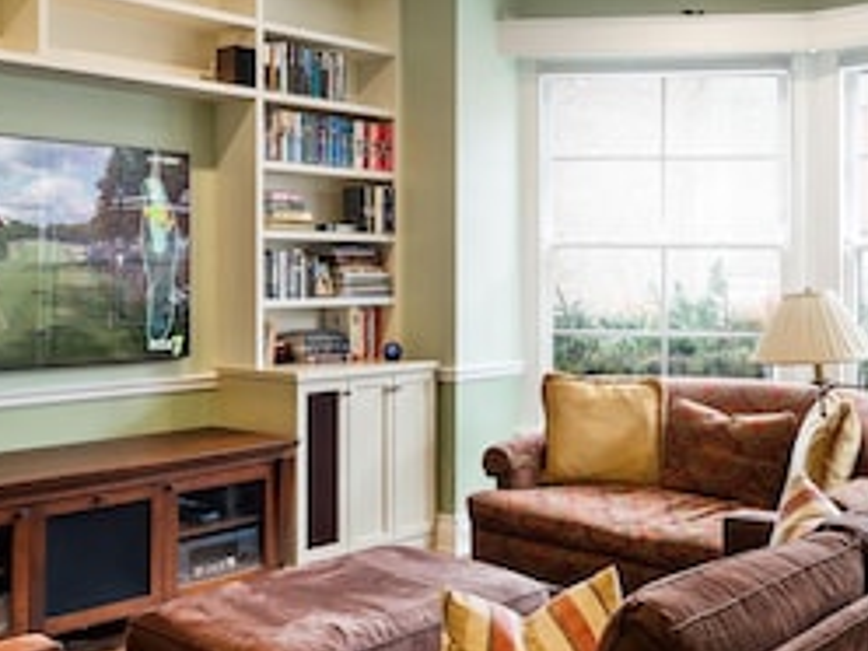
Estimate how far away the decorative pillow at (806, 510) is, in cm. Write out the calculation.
Edge pixels: (770, 542), (838, 504)
Physical span: about 18.0 cm
Span in pixels = sqrt((838 - 770)^2 + (542 - 504)^2) = 78 px
Focal length: about 1140 px
Depth = focal length * physical span / span in pixels = 1140 * 18.0 / 78 = 263.1 cm
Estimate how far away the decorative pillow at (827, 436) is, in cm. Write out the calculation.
Edge pixels: (845, 393), (820, 490)
Physical span: about 34.0 cm
Span in pixels = sqrt((845 - 820)^2 + (490 - 393)^2) = 100 px
Depth = focal length * physical span / span in pixels = 1140 * 34.0 / 100 = 387.6 cm
